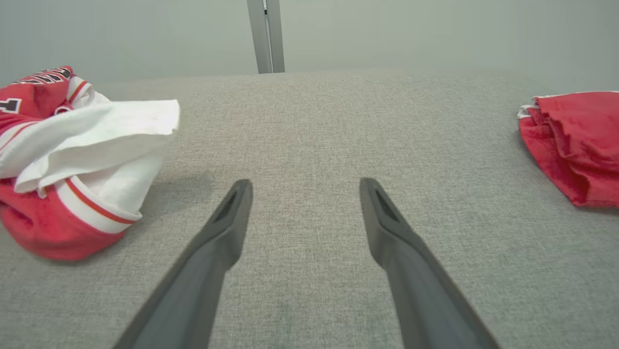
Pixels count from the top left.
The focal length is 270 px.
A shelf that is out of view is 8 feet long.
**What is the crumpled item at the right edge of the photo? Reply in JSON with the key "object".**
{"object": "red cloth"}

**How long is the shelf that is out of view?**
The shelf is 8 feet long.

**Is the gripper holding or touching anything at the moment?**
No, nothing

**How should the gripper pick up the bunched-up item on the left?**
Pinch a raised fold of the fabric and lift it slowly so it doesn't slip or snag.

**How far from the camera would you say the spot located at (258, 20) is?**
roughly 57.3 cm

